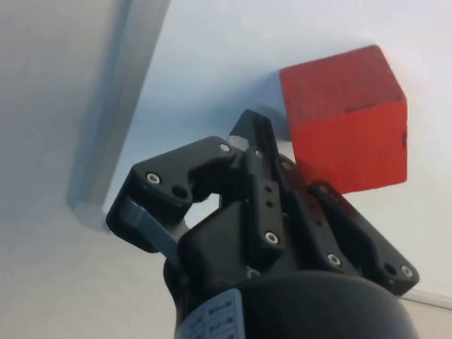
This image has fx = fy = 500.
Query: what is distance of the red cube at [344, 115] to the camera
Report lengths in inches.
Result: 8.6 in.
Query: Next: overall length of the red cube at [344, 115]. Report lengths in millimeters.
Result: 72 mm.
